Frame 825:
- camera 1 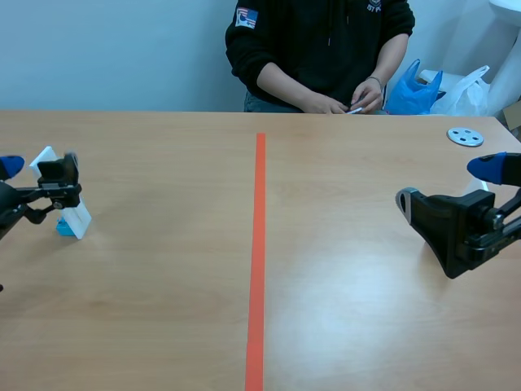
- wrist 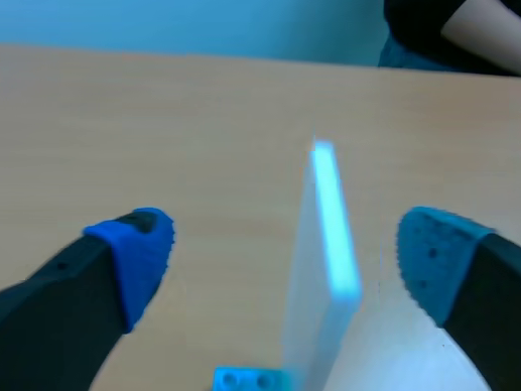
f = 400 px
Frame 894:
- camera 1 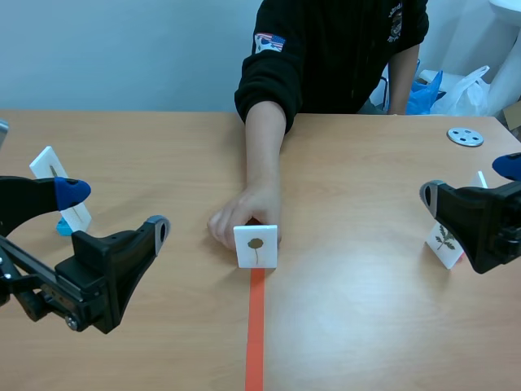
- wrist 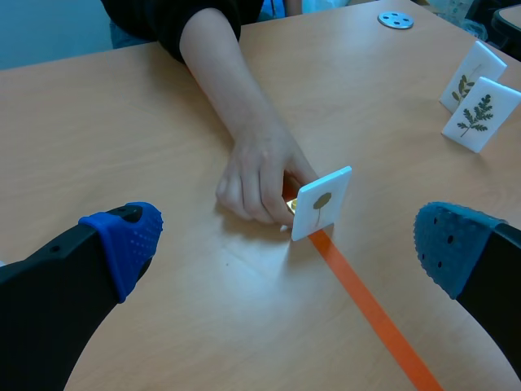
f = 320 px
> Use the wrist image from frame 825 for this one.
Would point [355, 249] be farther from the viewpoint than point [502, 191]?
nope
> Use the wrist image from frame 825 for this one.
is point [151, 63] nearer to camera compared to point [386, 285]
nope
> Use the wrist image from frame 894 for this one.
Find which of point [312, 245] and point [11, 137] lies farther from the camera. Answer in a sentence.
Of point [312, 245] and point [11, 137], the more distant from the viewpoint is point [11, 137].
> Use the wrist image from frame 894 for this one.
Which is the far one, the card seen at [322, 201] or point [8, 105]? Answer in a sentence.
Of the two, the card seen at [322, 201] and point [8, 105], the farther is point [8, 105].
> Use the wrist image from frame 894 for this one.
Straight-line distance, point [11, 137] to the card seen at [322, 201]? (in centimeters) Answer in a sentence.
The vector from point [11, 137] to the card seen at [322, 201] has a length of 38.5 cm.
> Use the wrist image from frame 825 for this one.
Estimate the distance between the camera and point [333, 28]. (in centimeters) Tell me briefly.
The camera is separated from point [333, 28] by 75.1 cm.
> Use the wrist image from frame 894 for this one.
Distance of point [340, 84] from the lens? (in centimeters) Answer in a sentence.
The estimated depth of point [340, 84] from the camera is 50.0 cm.
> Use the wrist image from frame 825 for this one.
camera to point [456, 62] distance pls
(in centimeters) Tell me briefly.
The camera depth at point [456, 62] is 62.4 cm.
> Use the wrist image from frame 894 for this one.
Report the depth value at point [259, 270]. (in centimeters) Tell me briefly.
Point [259, 270] is at a depth of 31.2 cm.
